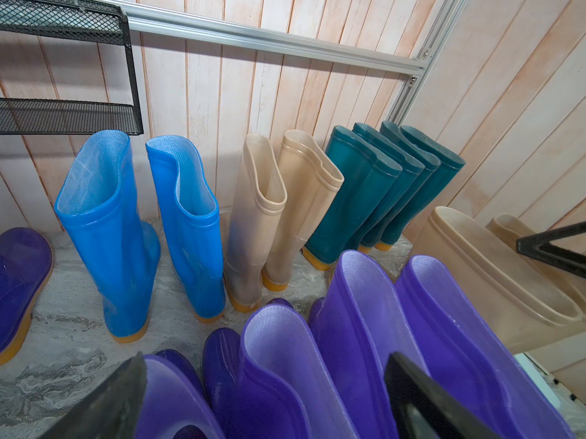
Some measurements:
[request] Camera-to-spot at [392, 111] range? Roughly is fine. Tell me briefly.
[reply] 0.79 metres, roughly.
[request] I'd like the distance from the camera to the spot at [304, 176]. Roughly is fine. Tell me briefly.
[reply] Close to 0.40 metres.
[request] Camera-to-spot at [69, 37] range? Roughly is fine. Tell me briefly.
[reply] I'd estimate 0.25 metres.
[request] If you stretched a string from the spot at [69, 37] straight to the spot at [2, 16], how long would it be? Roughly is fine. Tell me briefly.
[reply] I get 0.05 metres.
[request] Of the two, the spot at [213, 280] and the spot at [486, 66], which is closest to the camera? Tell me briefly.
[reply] That would be the spot at [213, 280].
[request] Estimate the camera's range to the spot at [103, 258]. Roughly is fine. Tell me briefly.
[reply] The depth is 0.23 metres.
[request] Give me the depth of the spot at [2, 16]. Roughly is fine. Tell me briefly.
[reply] The spot at [2, 16] sits about 0.22 metres away.
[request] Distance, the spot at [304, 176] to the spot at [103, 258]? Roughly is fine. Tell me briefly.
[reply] approx 0.29 metres
